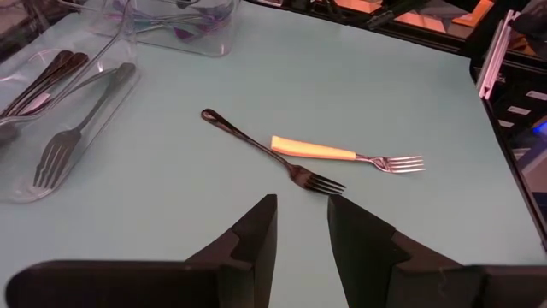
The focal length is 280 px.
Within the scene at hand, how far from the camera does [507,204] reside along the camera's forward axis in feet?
1.187

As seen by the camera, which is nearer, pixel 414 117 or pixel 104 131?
pixel 104 131

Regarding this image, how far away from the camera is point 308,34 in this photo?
1.714 ft

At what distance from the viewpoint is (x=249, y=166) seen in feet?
1.091

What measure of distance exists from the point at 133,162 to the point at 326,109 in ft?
0.879

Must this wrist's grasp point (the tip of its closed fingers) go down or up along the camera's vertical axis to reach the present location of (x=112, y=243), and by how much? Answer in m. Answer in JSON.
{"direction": "down", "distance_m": 0.062}

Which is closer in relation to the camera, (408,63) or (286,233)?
(286,233)

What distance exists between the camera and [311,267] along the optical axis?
27.4cm

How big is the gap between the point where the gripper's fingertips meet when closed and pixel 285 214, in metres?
0.199

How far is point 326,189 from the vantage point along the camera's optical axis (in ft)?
1.064

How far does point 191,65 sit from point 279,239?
29.5 cm

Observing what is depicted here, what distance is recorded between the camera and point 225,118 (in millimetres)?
370

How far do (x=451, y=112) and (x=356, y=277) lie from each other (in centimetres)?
47.9

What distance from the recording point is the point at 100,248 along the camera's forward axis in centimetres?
25.4

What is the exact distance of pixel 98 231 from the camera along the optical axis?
26.3 centimetres

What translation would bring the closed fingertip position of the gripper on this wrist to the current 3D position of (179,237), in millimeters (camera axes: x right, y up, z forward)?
(-105, -60, 162)

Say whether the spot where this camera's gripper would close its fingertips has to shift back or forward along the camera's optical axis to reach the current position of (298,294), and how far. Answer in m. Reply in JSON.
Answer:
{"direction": "forward", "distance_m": 0.148}

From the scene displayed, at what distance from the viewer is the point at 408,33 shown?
0.582 meters

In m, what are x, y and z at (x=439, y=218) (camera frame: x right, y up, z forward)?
(0.198, -0.075, 0.333)

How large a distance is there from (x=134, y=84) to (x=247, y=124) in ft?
0.552

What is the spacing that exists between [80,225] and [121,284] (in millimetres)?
287

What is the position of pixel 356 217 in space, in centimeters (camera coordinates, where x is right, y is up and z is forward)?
(2.4, -1.8, 8.2)

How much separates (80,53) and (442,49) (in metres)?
0.660

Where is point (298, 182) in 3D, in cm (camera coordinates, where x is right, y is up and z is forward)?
(2.7, -3.1, 32.7)

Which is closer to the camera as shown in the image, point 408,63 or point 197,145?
point 197,145

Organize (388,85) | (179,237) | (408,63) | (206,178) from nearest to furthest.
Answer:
(179,237)
(206,178)
(388,85)
(408,63)

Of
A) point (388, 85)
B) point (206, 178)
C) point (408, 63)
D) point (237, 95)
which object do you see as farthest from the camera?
point (408, 63)
